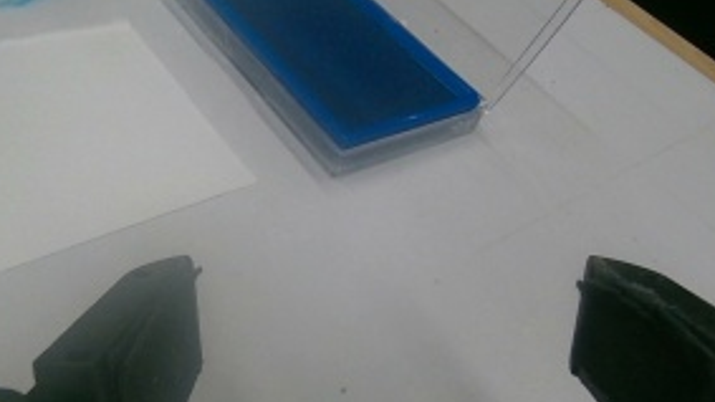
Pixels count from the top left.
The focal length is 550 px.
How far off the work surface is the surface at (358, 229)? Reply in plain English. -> The surface at (358, 229) is 0.0 inches above the work surface.
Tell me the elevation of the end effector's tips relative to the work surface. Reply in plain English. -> To bring its tips level with the work surface, the hand must descend 2.3 inches.
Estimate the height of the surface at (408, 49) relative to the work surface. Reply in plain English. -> Relative to the work surface, the height of the surface at (408, 49) is 0.6 inches.
